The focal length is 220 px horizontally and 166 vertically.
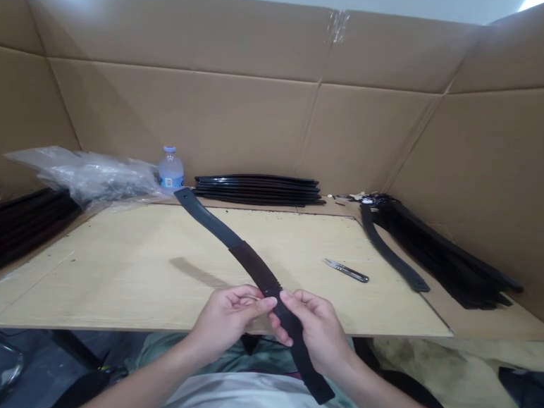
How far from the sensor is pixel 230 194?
70.1cm

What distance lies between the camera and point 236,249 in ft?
0.982

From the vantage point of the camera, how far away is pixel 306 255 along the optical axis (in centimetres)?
49.4

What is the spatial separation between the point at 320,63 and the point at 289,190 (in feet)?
1.477

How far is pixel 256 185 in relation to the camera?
72.7cm

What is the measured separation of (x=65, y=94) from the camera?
592mm

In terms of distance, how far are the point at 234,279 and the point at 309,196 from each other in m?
0.473

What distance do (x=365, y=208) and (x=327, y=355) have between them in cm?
61.5

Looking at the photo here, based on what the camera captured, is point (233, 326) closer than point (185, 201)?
Yes

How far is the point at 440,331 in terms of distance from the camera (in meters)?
0.355

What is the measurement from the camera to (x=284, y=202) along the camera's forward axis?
736 mm

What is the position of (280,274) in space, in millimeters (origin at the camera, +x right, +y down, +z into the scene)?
(15, 184, 437)

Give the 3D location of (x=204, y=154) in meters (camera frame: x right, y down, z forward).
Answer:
(-0.229, -0.222, 0.741)

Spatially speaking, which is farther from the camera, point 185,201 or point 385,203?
point 385,203

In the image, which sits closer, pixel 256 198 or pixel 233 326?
pixel 233 326

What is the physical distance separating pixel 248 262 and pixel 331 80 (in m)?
0.665

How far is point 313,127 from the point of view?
708mm

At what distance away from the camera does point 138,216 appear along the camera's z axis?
0.565 meters

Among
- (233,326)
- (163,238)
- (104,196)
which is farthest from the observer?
(104,196)

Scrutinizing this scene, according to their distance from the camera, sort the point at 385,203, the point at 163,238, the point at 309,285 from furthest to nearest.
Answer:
the point at 385,203, the point at 163,238, the point at 309,285

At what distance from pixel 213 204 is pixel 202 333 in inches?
18.97

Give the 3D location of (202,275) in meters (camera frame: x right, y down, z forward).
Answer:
(-0.130, 0.177, 0.399)

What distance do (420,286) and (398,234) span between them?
20.2 cm
